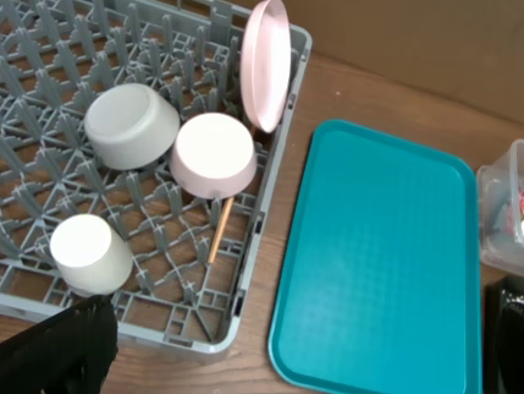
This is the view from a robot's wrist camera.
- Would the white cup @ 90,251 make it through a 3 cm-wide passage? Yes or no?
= No.
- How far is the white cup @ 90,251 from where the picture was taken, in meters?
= 0.394
